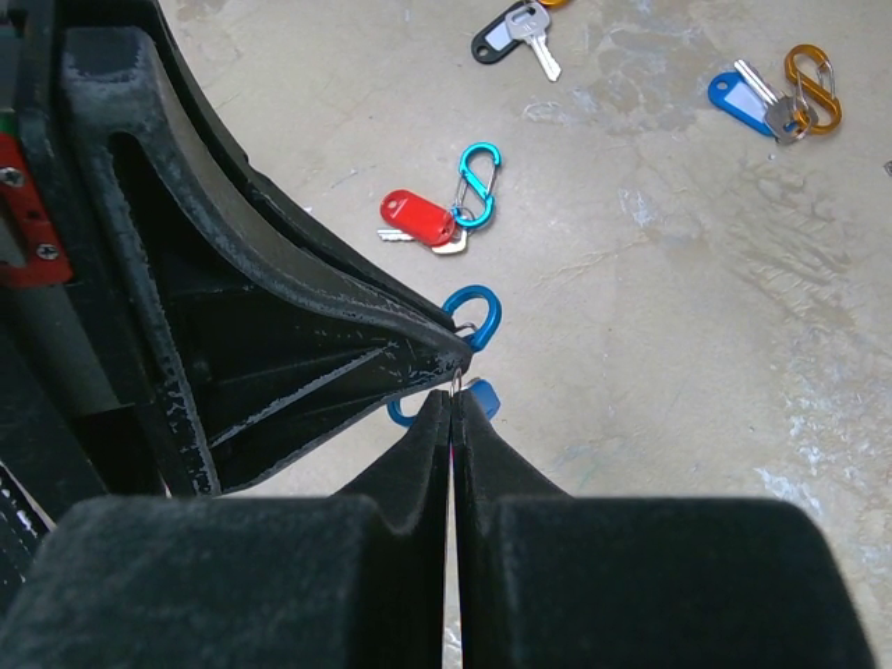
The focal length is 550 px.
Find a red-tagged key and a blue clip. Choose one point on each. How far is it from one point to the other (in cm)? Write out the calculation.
Red-tagged key: pixel (407, 212), depth ≈ 30.9 cm
Blue clip: pixel (468, 180), depth ≈ 30.5 cm
Offset in the image plane ≈ 3.8 cm
Depth offset = 30.9 − 30.5 = 0.4 cm
Total distance = √(offset in the image plane² + depth offset²) = √(3.8² + 0.4²) = 3.8 cm
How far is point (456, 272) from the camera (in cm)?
30.1
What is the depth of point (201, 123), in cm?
9.8
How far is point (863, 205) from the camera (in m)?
0.266
